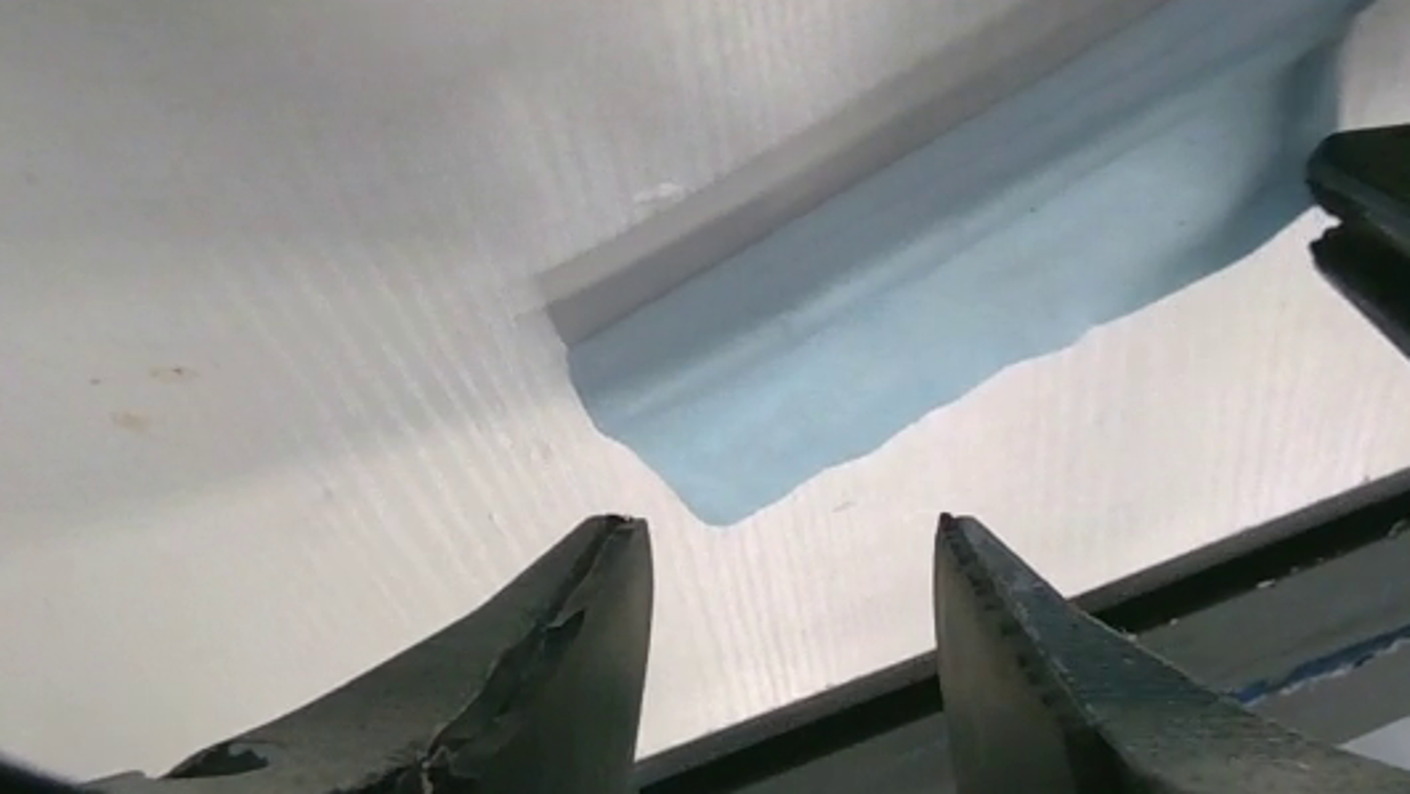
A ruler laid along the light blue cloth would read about 5.6 inches.
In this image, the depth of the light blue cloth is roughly 8.1 inches.
